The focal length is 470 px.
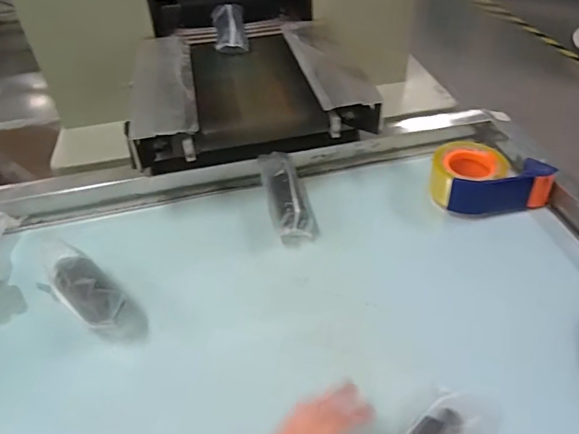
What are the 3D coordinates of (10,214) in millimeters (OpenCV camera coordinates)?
(-385, -6, 666)

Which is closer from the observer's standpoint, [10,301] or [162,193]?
[10,301]

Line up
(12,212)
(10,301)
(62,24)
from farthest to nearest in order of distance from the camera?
1. (62,24)
2. (12,212)
3. (10,301)

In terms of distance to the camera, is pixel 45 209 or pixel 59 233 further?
pixel 45 209

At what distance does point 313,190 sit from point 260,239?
0.12 meters

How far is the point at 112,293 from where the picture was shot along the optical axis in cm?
54.0

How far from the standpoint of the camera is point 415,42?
8.580ft

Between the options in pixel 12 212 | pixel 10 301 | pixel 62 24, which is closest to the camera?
pixel 10 301

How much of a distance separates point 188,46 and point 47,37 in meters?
0.22

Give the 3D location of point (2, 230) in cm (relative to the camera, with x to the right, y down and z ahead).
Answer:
(-38.4, 1.5, 64.6)

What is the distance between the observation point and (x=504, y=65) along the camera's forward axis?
244.0 centimetres

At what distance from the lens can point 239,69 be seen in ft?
2.38

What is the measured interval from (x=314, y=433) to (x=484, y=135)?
61.4 cm

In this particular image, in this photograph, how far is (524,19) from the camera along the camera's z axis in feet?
7.66

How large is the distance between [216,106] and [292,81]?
12.5cm

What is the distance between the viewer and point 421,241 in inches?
25.84

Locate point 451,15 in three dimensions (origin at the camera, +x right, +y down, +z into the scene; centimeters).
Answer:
(92.4, -114.6, 253.4)

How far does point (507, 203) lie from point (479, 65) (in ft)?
7.10

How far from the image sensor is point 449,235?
25.88 inches

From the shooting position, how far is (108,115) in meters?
0.84

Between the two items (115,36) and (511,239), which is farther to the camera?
(115,36)

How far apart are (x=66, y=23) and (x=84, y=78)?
0.09 meters

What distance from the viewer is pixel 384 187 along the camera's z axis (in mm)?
710
